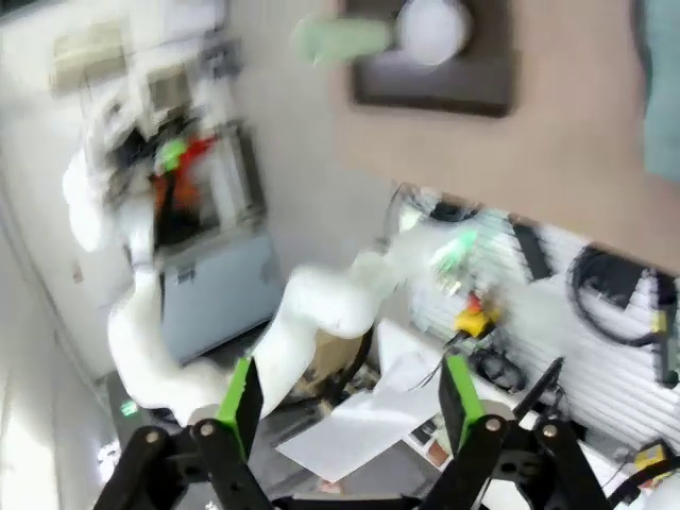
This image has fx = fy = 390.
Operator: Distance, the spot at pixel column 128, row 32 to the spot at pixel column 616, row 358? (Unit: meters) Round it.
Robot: 4.1
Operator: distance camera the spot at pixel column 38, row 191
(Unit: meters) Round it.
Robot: 2.8
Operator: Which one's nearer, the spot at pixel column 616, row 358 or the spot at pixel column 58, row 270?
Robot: spot at pixel column 616, row 358
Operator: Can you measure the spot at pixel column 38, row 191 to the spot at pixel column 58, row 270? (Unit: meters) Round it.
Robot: 0.8
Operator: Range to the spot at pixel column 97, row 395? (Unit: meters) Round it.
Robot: 3.3
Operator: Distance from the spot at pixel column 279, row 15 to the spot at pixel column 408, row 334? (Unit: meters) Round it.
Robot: 2.4
